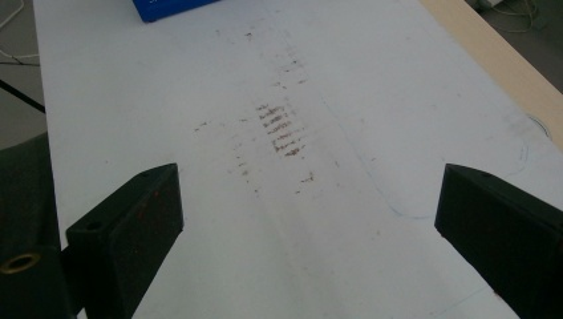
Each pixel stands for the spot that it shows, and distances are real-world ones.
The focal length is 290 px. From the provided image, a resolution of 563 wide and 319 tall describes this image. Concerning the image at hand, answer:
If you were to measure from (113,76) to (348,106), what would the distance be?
11.32 inches

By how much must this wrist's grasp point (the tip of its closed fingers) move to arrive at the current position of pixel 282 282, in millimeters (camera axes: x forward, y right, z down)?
(143, -8, 103)

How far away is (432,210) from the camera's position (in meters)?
0.283

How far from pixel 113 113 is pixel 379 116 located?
0.304 m

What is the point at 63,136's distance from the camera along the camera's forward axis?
318 millimetres

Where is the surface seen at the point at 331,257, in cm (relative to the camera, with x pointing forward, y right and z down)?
(26.5, 4.6, 9.0)

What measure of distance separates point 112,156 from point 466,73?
0.426 m

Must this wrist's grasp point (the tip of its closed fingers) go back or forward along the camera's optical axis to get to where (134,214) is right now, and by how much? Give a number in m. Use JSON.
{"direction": "back", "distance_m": 0.045}

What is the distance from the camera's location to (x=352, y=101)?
0.336 m

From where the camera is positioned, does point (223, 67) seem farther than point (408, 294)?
Yes

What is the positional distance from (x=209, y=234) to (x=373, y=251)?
155mm

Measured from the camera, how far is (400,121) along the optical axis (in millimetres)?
325

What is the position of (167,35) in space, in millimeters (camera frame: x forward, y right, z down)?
(380, -150, -164)

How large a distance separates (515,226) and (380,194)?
0.227m

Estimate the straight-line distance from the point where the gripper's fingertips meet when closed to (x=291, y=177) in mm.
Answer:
185

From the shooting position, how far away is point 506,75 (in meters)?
0.364

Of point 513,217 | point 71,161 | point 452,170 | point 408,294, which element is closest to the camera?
point 513,217

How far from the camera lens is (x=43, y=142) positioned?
0.367m

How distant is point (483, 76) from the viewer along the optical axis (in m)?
0.354

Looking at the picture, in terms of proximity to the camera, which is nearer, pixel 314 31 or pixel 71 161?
pixel 71 161

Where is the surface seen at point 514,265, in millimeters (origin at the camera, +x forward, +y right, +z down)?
(69, 56, 26)

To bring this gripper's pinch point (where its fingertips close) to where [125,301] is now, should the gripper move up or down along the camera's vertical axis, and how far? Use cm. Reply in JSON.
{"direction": "down", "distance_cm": 2.5}

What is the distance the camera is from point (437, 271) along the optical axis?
259 mm

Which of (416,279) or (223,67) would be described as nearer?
(416,279)

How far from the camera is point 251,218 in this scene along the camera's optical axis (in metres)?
0.279

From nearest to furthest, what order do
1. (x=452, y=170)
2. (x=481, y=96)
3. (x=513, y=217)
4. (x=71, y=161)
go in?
1. (x=513, y=217)
2. (x=452, y=170)
3. (x=71, y=161)
4. (x=481, y=96)

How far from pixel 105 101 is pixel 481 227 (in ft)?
1.236
